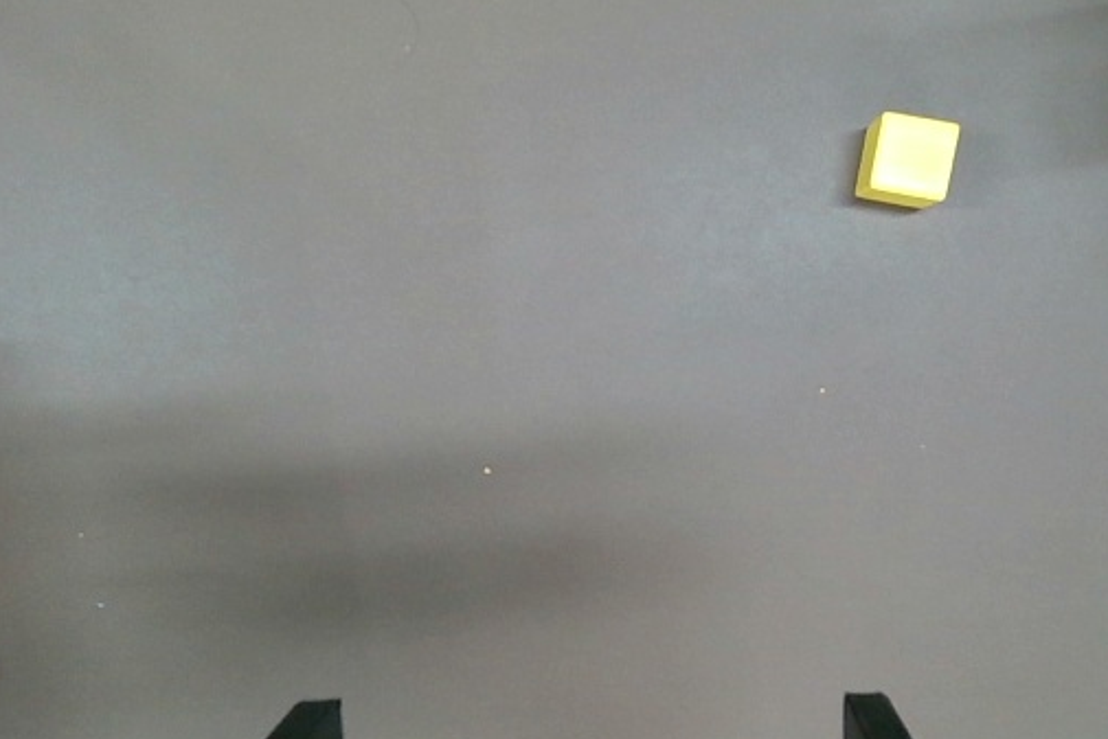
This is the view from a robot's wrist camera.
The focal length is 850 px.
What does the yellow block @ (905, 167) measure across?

Around 5.5cm, I'd say.

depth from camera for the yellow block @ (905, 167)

Close to 52.8cm.

